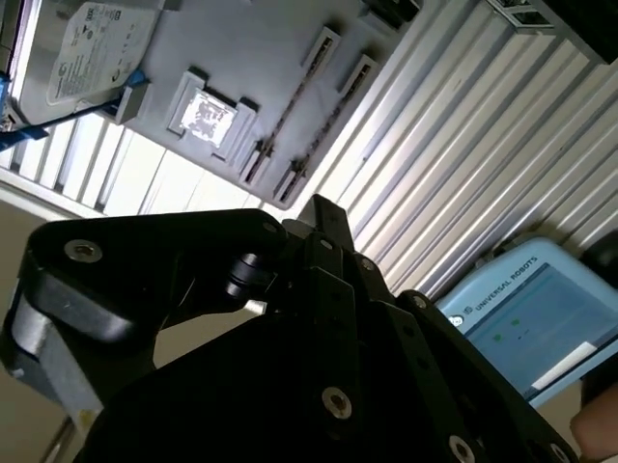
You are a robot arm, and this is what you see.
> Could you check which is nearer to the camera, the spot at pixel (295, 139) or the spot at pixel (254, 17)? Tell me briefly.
Looks like the spot at pixel (254, 17).
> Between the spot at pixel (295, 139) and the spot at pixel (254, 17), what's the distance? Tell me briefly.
They're about 10.1 cm apart.
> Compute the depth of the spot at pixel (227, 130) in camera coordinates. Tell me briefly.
Around 32.9 cm.
